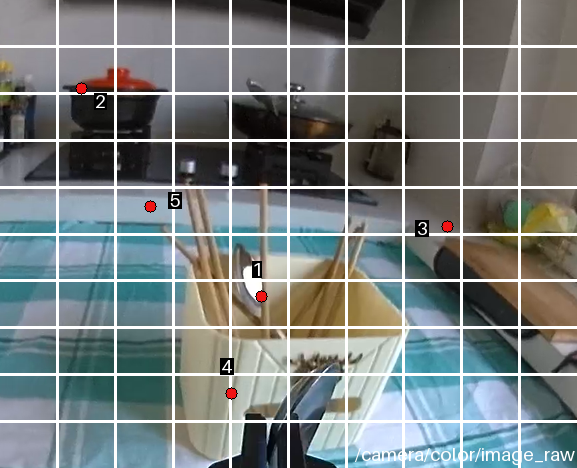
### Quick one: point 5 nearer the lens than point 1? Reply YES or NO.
NO

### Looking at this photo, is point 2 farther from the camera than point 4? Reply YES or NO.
YES

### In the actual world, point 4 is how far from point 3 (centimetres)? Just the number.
78.0

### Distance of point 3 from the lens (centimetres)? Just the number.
91.2

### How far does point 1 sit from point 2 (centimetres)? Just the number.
72.0

